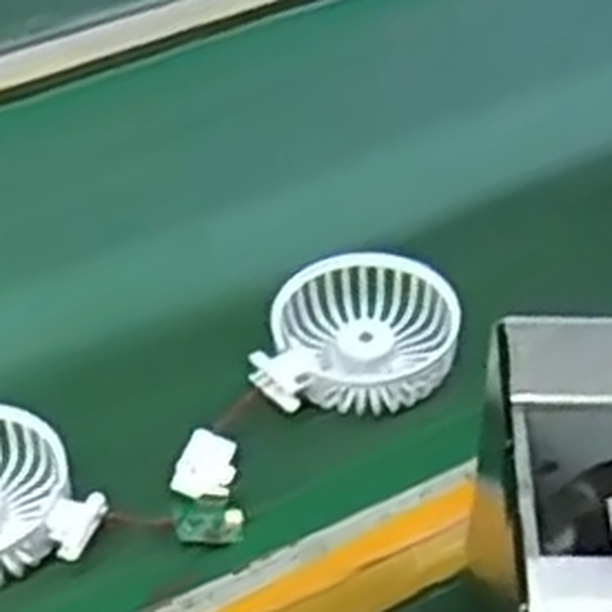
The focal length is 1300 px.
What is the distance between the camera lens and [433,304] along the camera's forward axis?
0.632 meters

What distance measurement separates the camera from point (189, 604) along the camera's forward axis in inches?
21.12

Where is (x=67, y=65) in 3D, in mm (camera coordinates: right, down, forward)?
(-156, -156, 874)

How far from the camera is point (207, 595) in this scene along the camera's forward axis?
1.766ft

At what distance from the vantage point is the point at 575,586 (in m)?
0.363

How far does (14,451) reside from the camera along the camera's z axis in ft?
1.921

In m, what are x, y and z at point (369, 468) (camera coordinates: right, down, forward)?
(0.031, 0.081, 0.636)

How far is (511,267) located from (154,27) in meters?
0.278

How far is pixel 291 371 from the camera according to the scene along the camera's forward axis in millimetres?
600

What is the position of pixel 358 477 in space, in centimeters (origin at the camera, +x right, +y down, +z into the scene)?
(2.6, 8.5, 63.6)

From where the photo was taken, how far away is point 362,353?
63.0 cm

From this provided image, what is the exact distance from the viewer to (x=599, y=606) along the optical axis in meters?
0.358

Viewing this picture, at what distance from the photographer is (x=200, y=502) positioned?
1.866 feet
